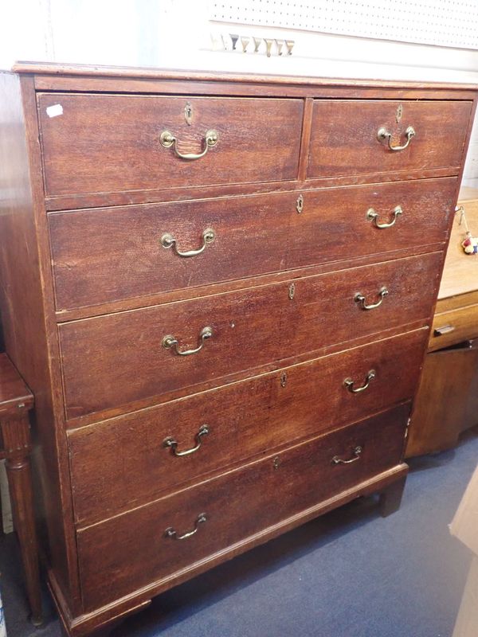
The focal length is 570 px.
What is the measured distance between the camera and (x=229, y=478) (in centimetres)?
146

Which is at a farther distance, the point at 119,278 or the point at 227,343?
the point at 227,343

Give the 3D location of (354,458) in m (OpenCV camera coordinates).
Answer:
(0.35, 0.43, 1.75)

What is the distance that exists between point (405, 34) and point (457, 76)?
44 centimetres

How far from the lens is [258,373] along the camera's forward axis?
139cm

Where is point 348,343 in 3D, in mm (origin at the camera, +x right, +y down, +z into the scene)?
(296, 68, 1539)

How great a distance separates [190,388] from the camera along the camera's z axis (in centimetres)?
128

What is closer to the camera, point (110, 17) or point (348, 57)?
point (110, 17)

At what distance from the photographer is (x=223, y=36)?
1516 mm

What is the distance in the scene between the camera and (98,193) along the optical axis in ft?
3.29

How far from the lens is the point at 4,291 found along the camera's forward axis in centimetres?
136

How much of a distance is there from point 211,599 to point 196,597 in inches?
1.7

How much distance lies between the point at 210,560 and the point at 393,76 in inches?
67.6

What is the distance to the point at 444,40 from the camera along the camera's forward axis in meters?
2.11

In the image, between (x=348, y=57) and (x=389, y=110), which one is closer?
(x=389, y=110)

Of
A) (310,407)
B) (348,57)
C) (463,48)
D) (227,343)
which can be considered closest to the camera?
(227,343)

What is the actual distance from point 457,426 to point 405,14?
149 cm

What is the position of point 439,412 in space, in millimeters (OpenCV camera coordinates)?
(736, 344, 2094)

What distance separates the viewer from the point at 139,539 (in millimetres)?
1355

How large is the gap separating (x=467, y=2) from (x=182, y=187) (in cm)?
166

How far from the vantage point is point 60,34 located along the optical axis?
56.2 inches

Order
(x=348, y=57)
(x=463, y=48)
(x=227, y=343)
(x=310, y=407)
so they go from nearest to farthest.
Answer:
(x=227, y=343), (x=310, y=407), (x=348, y=57), (x=463, y=48)

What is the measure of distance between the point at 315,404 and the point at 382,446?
16.1 inches
